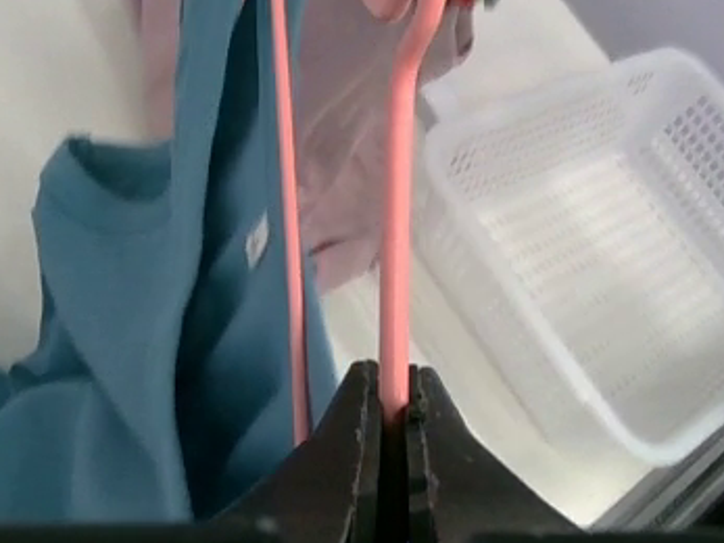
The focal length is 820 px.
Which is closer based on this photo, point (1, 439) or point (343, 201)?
point (1, 439)

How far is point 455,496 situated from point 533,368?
0.455 metres

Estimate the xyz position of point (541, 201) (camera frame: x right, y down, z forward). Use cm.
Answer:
(15.4, -6.0, 69.0)

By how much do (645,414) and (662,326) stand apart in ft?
0.391

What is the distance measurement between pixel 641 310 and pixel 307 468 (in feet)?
2.060

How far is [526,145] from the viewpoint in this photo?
627 millimetres

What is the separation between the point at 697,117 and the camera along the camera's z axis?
70.9cm

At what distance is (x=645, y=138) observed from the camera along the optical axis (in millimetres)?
746

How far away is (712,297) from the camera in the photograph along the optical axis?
71.6 centimetres

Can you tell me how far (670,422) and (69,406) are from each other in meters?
0.370

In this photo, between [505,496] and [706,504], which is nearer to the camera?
[505,496]

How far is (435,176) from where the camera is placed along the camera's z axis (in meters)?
0.517

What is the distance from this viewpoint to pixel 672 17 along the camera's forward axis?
2.816 ft

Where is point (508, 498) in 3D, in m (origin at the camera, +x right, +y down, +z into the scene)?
(0.016, 0.024, 0.085)

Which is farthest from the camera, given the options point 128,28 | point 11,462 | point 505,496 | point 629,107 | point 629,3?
point 629,3

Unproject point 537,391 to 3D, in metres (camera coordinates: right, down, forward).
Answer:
(0.118, 0.081, 0.540)

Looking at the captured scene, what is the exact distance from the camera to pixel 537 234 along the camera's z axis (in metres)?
0.670

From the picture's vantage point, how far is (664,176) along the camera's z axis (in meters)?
0.745

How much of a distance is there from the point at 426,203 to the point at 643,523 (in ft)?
0.911

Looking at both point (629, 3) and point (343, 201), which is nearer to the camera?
point (343, 201)

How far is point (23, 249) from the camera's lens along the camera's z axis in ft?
1.656

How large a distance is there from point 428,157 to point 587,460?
0.823 feet

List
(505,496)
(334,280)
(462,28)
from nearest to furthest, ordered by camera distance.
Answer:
(505,496) → (462,28) → (334,280)
